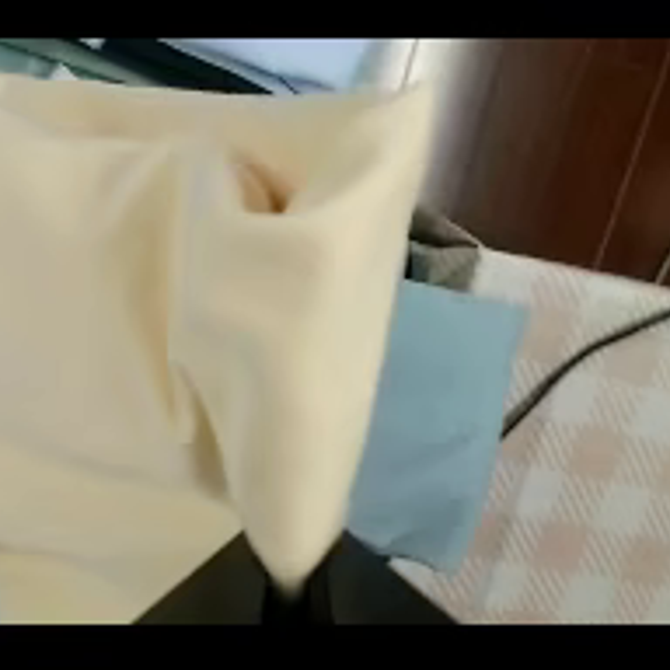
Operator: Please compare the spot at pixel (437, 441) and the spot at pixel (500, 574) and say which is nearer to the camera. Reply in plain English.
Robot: Of the spot at pixel (437, 441) and the spot at pixel (500, 574), the camera is closer to the spot at pixel (437, 441).
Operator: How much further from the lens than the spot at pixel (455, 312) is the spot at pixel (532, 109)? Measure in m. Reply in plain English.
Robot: Behind the spot at pixel (455, 312), at a greater camera distance, sits the spot at pixel (532, 109), by 0.501 m.
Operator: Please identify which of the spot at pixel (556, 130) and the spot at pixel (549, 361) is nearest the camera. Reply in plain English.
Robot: Looking at the spot at pixel (556, 130) and the spot at pixel (549, 361), what sits nearer the lens is the spot at pixel (549, 361).
